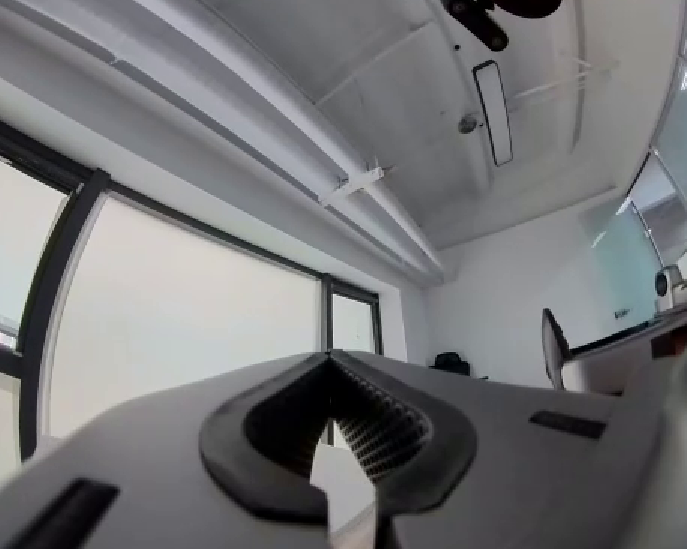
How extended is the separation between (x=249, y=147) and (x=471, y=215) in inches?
127.60

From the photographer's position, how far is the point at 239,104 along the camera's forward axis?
27.39 inches

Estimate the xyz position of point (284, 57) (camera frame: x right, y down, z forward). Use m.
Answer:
(-0.464, -1.766, 1.313)

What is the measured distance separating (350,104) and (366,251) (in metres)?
1.444

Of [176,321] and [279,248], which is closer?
[176,321]

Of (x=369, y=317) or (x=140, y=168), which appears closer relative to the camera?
(x=140, y=168)

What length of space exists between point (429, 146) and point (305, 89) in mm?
1577

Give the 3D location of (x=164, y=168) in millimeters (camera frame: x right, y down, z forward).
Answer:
(-741, -420, 706)

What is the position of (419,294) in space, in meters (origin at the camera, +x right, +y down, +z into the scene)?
(1.043, 0.291, 3.087)

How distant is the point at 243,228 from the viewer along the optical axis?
46.87 inches

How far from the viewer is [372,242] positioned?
1931mm

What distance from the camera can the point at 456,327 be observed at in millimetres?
2863

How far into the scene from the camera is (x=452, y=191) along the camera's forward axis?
3124mm

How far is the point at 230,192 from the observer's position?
0.975m

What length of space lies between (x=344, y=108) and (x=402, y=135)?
29.49 inches

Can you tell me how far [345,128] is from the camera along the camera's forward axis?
2061 mm

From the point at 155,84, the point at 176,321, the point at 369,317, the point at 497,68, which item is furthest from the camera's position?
the point at 369,317

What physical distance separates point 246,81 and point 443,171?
9.299 feet

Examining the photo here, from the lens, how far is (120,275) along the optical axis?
0.755 m

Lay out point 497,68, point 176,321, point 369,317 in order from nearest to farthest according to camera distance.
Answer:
point 176,321, point 497,68, point 369,317

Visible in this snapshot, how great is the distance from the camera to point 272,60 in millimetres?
1314

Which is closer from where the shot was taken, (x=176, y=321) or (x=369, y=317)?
(x=176, y=321)

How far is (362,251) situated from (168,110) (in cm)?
168.2
